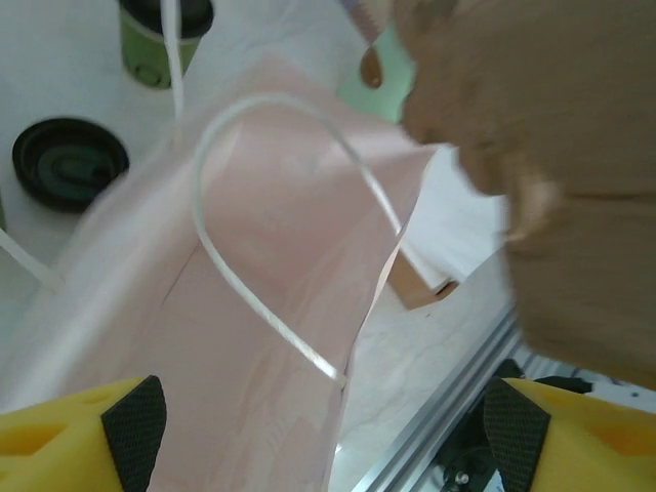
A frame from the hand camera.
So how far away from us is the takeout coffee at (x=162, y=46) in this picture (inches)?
Estimated at 14.9 inches.
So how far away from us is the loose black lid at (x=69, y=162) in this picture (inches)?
Estimated at 14.6 inches.
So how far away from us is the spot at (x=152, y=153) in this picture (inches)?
Estimated at 16.9 inches.
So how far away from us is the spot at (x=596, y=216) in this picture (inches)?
Estimated at 2.2 inches.
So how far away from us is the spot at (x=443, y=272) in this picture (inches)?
Estimated at 20.3 inches.
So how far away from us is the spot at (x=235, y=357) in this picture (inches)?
Estimated at 15.6 inches.
